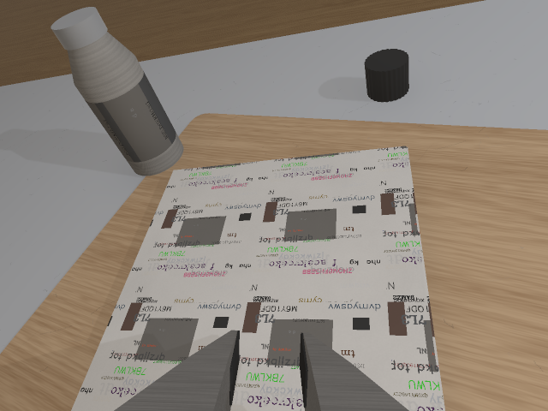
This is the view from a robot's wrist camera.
From where this photo was taken, how far away is the book at 277,281?
a. 20.4 centimetres
b. 30.6 centimetres
Answer:
a.
From where this photo was taken, how far away is the cap at 387,74?
a. 19.6 centimetres
b. 42.5 centimetres
c. 28.8 centimetres
d. 62.6 centimetres
Answer:
c.
From where this photo was taken, how far away is the spot at 521,325?
a. 9.1 centimetres
b. 4.9 centimetres
c. 2.6 centimetres
d. 17.2 centimetres
Answer:
d.
From where this photo was taken, how far away is the bottle at 118,92?
a. 13.5 centimetres
b. 26.2 centimetres
Answer:
b.
From where this photo was taken, how far away is the spot at 11,92?
a. 51.7 centimetres
b. 24.8 centimetres
Answer:
a.
From where this photo was taken, how far away is the spot at 205,163?
a. 20.0 centimetres
b. 13.1 centimetres
c. 47.0 centimetres
d. 30.7 centimetres
Answer:
d.
What's the distance from my viewpoint to the spot at 414,302?
a. 37.9 centimetres
b. 26.0 centimetres
c. 17.8 centimetres
d. 12.2 centimetres
Answer:
c.
Estimate how far from the lens the spot at 271,280 is.
a. 35.8 centimetres
b. 11.8 centimetres
c. 20.5 centimetres
Answer:
c.
